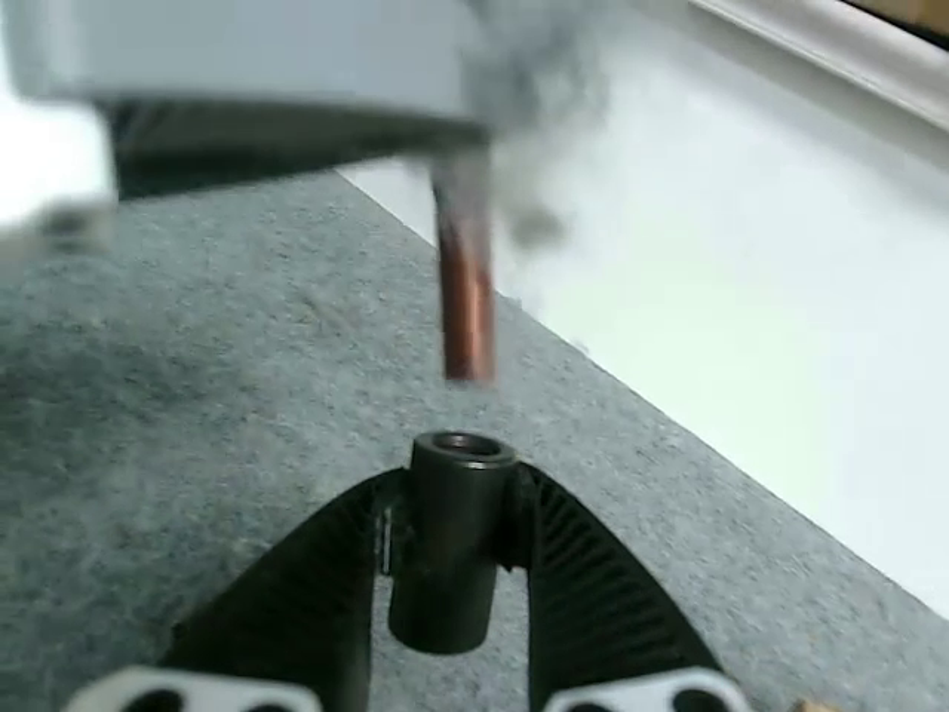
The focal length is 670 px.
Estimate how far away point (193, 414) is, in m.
0.28
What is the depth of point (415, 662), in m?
0.23
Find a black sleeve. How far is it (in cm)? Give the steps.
Position in the image: (448, 542)
Opposite edges: (423, 652), (461, 433)
Size in the image = sqrt((461 - 423)**2 + (652 - 433)**2) = 222 px
Physical size ~ 3.9 cm
Distance = focal length * physical size / size in the image = 670 * 3.9 / 222 = 11.8 cm
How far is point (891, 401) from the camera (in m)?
0.40
